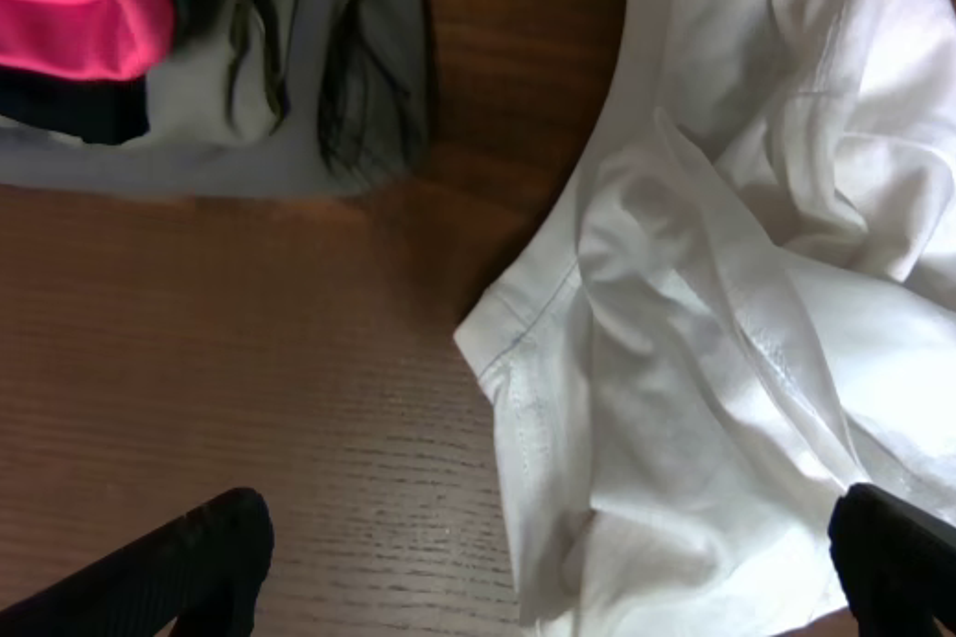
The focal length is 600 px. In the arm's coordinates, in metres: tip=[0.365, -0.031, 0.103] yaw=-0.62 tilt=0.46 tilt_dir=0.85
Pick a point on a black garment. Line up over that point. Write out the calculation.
Black garment: pixel (96, 111)
Going straight down, the gripper lands at: (535, 407)
Offset right in the image ≈ -0.109 m
Offset up in the image ≈ 0.080 m
Image right, in the arm's axes = (cos(yaw), sin(yaw)) = (cos(-0.62), sin(-0.62)) = (0.814, -0.581)
Image up, in the arm's axes = (-sin(yaw), cos(yaw)) = (0.581, 0.814)
Move = offset right × image right + offset up × image up = -0.109 × (0.814, -0.581) + 0.080 × (0.581, 0.814) = (-0.042, 0.128) m
New position = tip + move = (0.365, -0.031) + (-0.042, 0.128) = (0.323, 0.097) m
Length of the move = √((-0.042)² + 0.128²) = 0.135 m
Lined up to begin with (within 0.02 m)? 0.135 ≥ 0.02, so no
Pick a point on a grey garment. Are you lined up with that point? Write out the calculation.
Grey garment: pixel (273, 168)
Going straight down, the gripper lands at: (535, 407)
Offset right in the image ≈ -0.079 m
Offset up in the image ≈ 0.074 m
Image right, in the arm's axes = (cos(yaw), sin(yaw)) = (cos(-0.62), sin(-0.62)) = (0.814, -0.581)
Image up, in the arm's axes = (-sin(yaw), cos(yaw)) = (0.581, 0.814)
Move = offset right × image right + offset up × image up = -0.079 × (0.814, -0.581) + 0.074 × (0.581, 0.814) = (-0.021, 0.106) m
New position = tip + move = (0.365, -0.031) + (-0.021, 0.106) = (0.344, 0.075) m
Length of the move = √((-0.021)² + 0.106²) = 0.108 m
Lined up (within 0.02 m)? 0.108 ≥ 0.02, so no
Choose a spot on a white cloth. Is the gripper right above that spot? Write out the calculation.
White cloth: pixel (940, 385)
Going straight down, the gripper lands at: (535, 407)
Offset right in the image ≈ 0.113 m
Offset up in the image ≈ 0.012 m
Image right, in the arm's axes = (cos(yaw), sin(yaw)) = (cos(-0.62), sin(-0.62)) = (0.814, -0.581)
Image up, in the arm's axes = (-sin(yaw), cos(yaw)) = (0.581, 0.814)
Move = offset right × image right + offset up × image up = 0.113 × (0.814, -0.581) + 0.012 × (0.581, 0.814) = (0.099, -0.056) m
New position = tip + move = (0.365, -0.031) + (0.099, -0.056) = (0.464, -0.087) m
Length of the move = √(0.099² + (-0.056)²) = 0.114 m
Lined up (within 0.02 m)? 0.114 ≥ 0.02, so no
